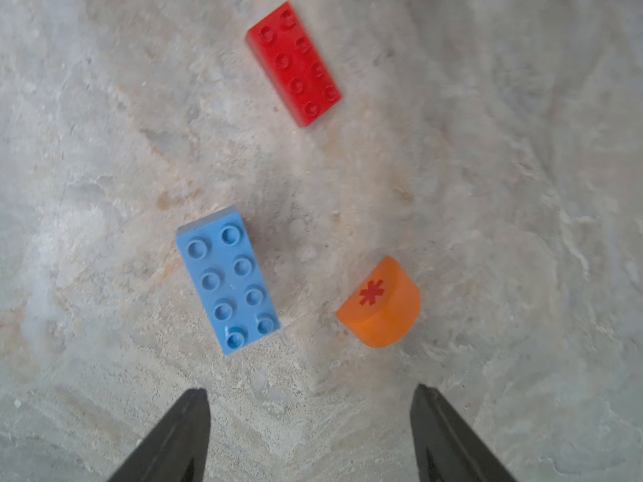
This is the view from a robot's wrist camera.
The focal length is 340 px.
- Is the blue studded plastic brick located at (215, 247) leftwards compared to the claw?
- Yep.
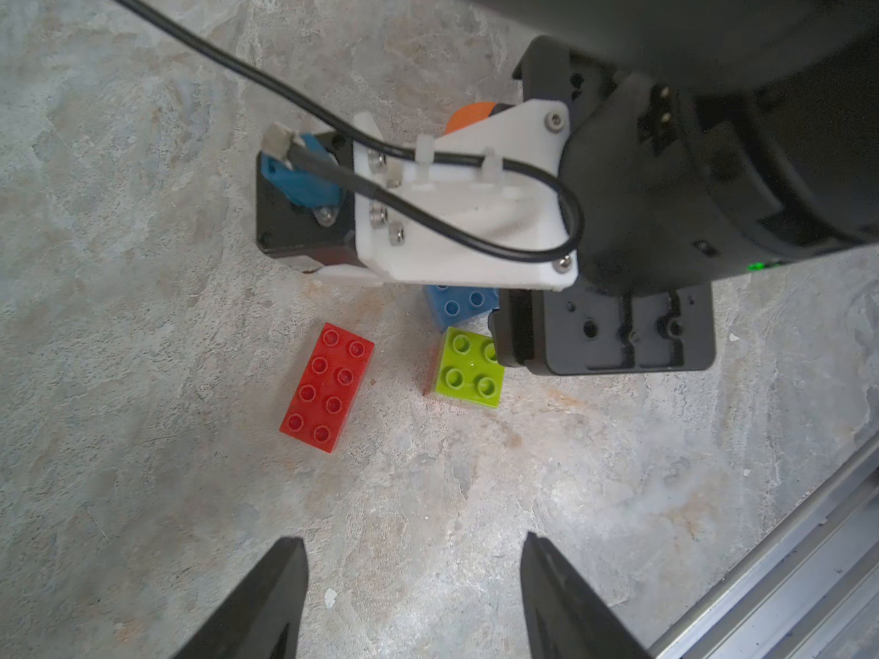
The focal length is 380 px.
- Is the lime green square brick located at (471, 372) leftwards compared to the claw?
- Nope.
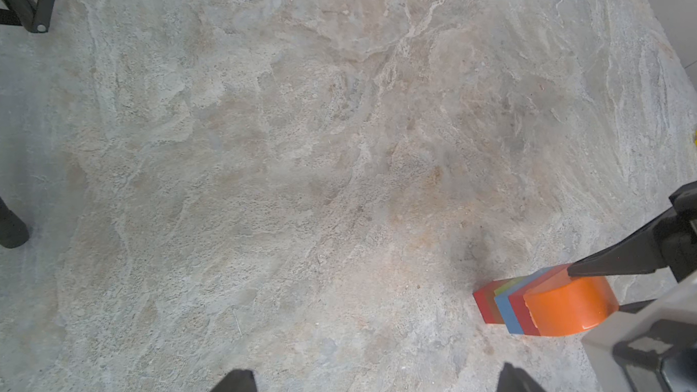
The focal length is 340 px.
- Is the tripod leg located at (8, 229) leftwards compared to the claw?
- Yep.
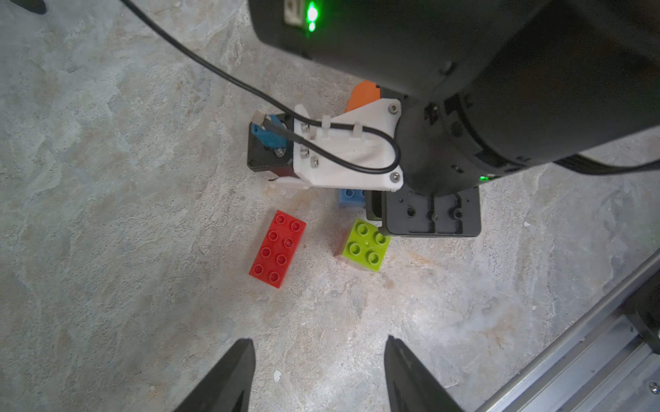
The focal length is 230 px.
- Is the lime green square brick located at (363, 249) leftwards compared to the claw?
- Nope.
